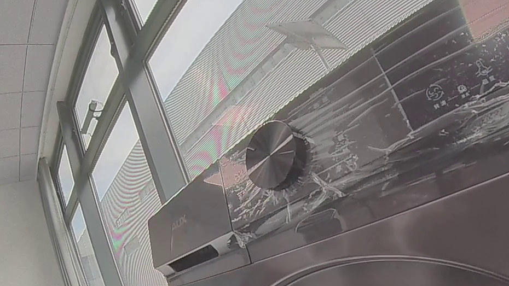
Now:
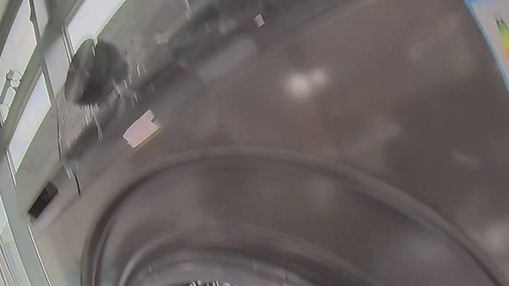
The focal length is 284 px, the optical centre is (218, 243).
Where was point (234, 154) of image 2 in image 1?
[438, 261]
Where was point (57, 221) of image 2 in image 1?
[211, 279]
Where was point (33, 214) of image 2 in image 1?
[175, 267]
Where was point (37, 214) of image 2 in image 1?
[182, 268]
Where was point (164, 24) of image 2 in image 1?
[377, 134]
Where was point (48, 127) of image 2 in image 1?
[205, 191]
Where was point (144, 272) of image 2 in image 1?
out of view
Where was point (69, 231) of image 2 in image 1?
out of view
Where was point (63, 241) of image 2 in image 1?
out of view
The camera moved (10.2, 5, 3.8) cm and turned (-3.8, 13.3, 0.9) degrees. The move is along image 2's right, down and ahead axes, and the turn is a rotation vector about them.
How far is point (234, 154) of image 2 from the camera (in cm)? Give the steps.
Same point in image 1: (438, 261)
Lens distortion: too large to triangulate
Estimated depth ≈ 16.0 cm
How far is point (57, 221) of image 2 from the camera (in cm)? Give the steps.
Same point in image 1: (211, 279)
Lens distortion: too large to triangulate
Estimated depth ≈ 32.1 cm
